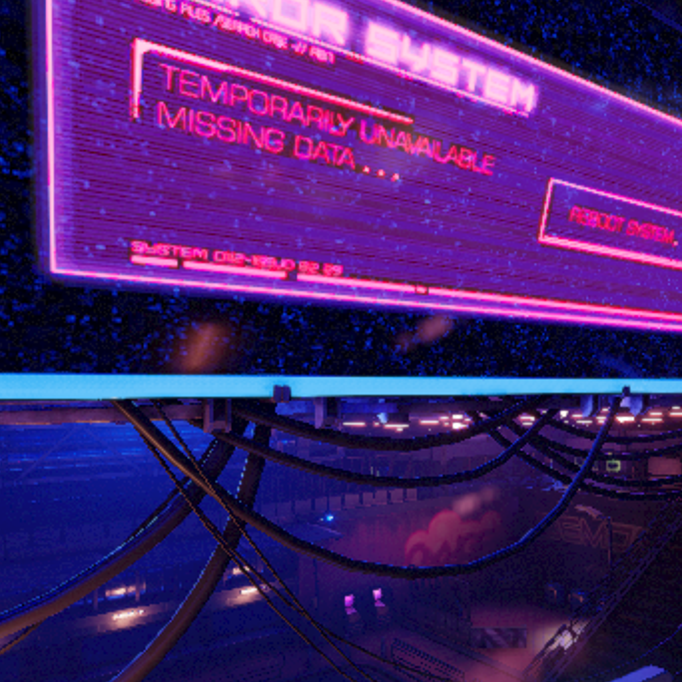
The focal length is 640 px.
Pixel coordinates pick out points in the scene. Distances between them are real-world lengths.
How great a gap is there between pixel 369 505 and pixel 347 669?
8.16 m

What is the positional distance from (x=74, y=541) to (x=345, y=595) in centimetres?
1181

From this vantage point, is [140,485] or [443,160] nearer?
[443,160]

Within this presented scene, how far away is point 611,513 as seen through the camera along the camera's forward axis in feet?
97.4

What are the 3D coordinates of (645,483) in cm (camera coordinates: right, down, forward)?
(535, 250, 1027)

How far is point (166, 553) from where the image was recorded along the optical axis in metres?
24.2

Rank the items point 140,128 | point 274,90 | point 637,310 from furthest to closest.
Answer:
point 637,310, point 274,90, point 140,128

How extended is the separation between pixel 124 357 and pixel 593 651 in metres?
22.8

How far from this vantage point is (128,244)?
531 cm

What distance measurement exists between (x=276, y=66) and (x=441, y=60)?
1.59 m

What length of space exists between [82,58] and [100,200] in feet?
2.96

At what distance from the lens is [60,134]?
5011mm

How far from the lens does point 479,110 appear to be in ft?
21.1

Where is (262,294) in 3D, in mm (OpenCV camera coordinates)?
(-627, -360, 5824)

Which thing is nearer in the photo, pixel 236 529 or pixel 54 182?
pixel 54 182

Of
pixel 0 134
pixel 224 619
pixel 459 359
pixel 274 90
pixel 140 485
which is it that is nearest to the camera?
pixel 0 134

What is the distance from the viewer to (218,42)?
5329mm

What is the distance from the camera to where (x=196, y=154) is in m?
5.40

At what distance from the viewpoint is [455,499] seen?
110 ft

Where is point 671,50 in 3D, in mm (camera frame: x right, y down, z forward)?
(3871, -3345, 7394)

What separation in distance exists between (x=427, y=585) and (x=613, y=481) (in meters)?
24.9

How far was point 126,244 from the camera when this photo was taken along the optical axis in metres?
5.31

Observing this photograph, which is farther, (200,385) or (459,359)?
(459,359)
